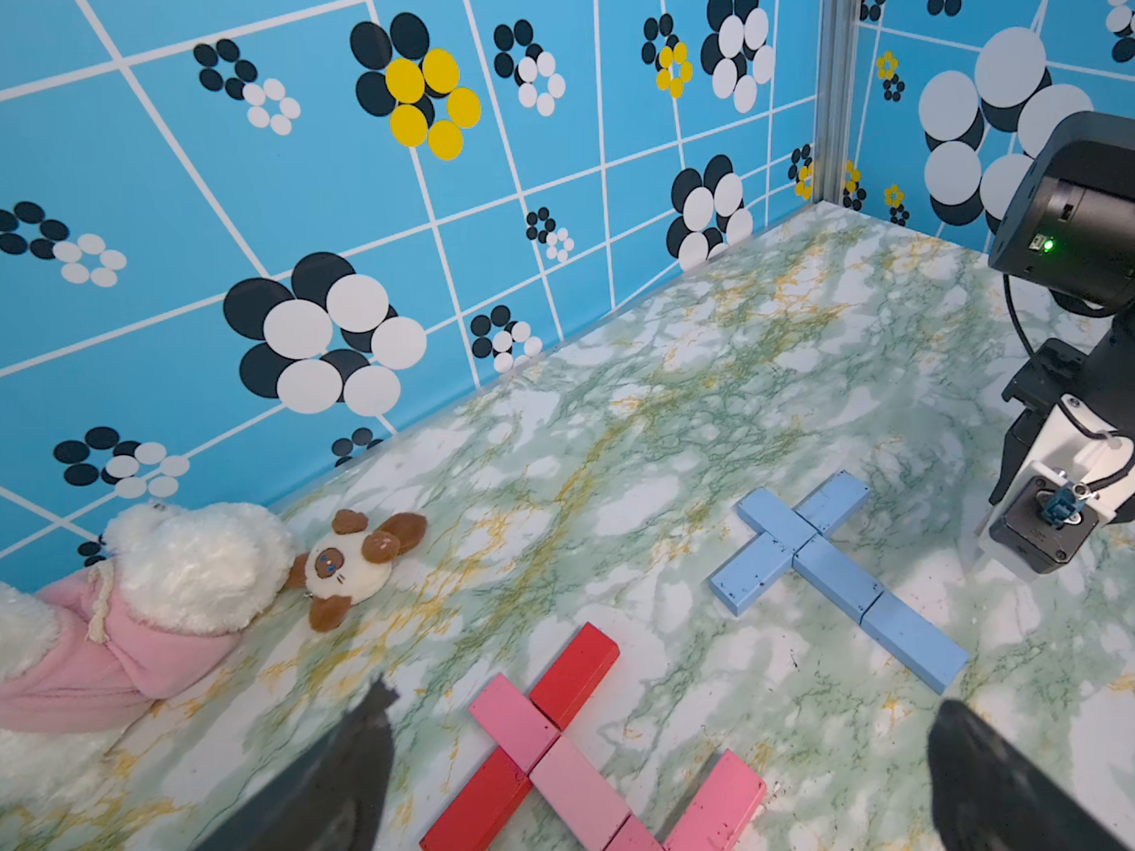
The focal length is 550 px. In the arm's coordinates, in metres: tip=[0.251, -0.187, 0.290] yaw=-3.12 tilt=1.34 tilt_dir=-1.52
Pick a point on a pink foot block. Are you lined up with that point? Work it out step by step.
Pink foot block: at (724, 803)
Going straight down, the gripper lands: below the image
Offset right in the image ≈ 0.010 m
Offset up in the image ≈ 0.068 m
Image right, in the arm's axes = (cos(yaw), sin(yaw)) = (cos(-3.12), sin(-3.12)) = (-1.000, -0.022)
Image up, in the arm's axes = (-sin(yaw), cos(yaw)) = (0.022, -1.000)
Move = offset right × image right + offset up × image up = 0.010 × (-1.000, -0.022) + 0.068 × (0.022, -1.000) = (-0.009, -0.068) m
Goal = tip + move = (0.251, -0.187) + (-0.009, -0.068) = (0.242, -0.255) m
Length of the move = √((-0.009)² + (-0.068)²) = 0.069 m
Lined up (within 0.02 m)? 0.069 ≥ 0.02, so no
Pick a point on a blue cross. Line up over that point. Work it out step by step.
Blue cross: at (790, 543)
Going straight down, the gripper lands: below the image
Offset right in the image ≈ 0.079 m
Offset up in the image ≈ 0.228 m
Image right, in the arm's axes = (cos(yaw), sin(yaw)) = (cos(-3.12), sin(-3.12)) = (-1.000, -0.022)
Image up, in the arm's axes = (-sin(yaw), cos(yaw)) = (0.022, -1.000)
Move = offset right × image right + offset up × image up = 0.079 × (-1.000, -0.022) + 0.228 × (0.022, -1.000) = (-0.074, -0.230) m
Goal = tip + move = (0.251, -0.187) + (-0.074, -0.230) = (0.177, -0.417) m
Length of the move = √((-0.074)² + (-0.230)²) = 0.242 m
Lined up already (within 0.02 m)? 0.242 ≥ 0.02, so no
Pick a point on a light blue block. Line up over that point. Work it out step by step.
Light blue block: at (916, 642)
Going straight down, the gripper lands: below the image
Offset right in the image ≈ 0.145 m
Offset up in the image ≈ 0.148 m
Image right, in the arm's axes = (cos(yaw), sin(yaw)) = (cos(-3.12), sin(-3.12)) = (-1.000, -0.022)
Image up, in the arm's axes = (-sin(yaw), cos(yaw)) = (0.022, -1.000)
Move = offset right × image right + offset up × image up = 0.145 × (-1.000, -0.022) + 0.148 × (0.022, -1.000) = (-0.142, -0.151) m
Goal = tip + move = (0.251, -0.187) + (-0.142, -0.151) = (0.109, -0.338) m
Length of the move = √((-0.142)² + (-0.151)²) = 0.207 m
Lined up already (within 0.02 m)? 0.207 ≥ 0.02, so no
